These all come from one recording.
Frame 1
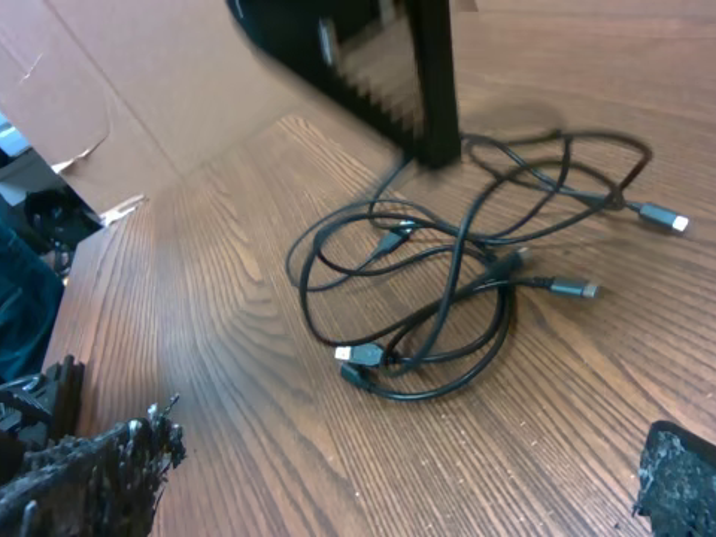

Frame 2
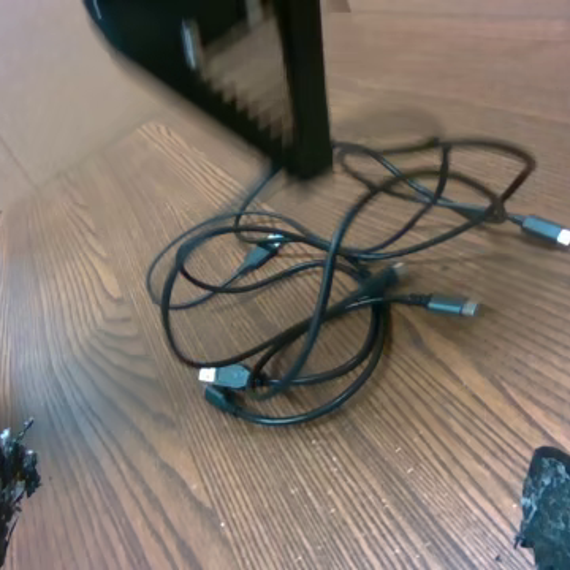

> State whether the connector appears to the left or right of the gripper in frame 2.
Right
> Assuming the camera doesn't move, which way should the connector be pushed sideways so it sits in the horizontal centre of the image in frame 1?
Left
